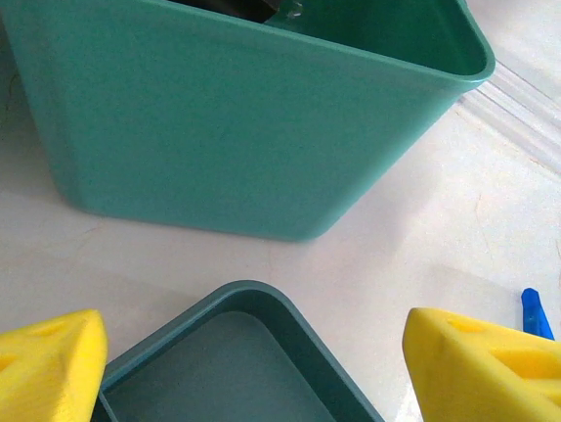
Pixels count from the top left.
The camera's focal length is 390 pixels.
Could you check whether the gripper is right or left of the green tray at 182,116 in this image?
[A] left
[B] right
B
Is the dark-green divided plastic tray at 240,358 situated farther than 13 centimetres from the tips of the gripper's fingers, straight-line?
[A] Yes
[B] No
B
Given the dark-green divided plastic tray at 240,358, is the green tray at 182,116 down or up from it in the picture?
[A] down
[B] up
B
